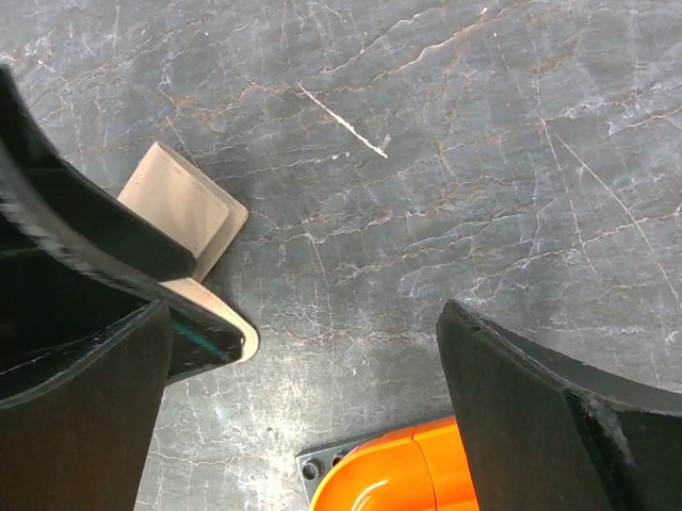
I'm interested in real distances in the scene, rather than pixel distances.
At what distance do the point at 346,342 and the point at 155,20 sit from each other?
0.795 feet

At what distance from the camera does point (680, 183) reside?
204 mm

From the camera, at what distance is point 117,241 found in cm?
20.7

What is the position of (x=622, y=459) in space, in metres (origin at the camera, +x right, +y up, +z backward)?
(0.038, -0.028, -0.064)

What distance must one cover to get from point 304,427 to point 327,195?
0.400ft

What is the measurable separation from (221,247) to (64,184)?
91mm

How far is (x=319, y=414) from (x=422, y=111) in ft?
0.537

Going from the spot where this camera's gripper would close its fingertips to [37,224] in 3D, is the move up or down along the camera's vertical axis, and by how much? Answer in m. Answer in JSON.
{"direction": "up", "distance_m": 0.026}

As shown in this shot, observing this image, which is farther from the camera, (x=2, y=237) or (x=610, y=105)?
(x=610, y=105)

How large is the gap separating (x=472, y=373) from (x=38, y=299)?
0.122m

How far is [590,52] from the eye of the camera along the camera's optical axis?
22.0 cm

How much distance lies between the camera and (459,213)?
0.227 m

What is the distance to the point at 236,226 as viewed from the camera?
0.845 ft

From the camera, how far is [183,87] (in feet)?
0.923

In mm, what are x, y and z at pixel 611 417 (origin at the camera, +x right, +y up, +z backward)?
(38, -23, -67)

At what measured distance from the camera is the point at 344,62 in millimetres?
253

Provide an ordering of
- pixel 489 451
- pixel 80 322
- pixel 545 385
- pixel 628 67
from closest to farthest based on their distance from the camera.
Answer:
pixel 545 385, pixel 489 451, pixel 80 322, pixel 628 67

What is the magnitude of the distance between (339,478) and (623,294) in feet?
0.481

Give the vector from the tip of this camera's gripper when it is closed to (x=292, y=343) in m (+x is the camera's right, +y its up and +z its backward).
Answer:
(-0.014, -0.029, -0.094)

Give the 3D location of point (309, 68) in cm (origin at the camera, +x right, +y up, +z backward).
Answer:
(-1.8, 10.5, -25.9)

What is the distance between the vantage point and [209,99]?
0.903 ft

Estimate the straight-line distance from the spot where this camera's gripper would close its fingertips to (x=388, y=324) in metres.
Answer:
0.090

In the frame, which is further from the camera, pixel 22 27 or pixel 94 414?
pixel 22 27

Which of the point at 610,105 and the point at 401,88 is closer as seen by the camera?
the point at 610,105

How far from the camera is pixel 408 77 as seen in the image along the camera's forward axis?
242 mm

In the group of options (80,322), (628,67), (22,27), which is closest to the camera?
(80,322)

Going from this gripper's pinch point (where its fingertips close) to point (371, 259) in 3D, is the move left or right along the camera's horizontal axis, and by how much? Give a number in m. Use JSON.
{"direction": "right", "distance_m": 0.027}
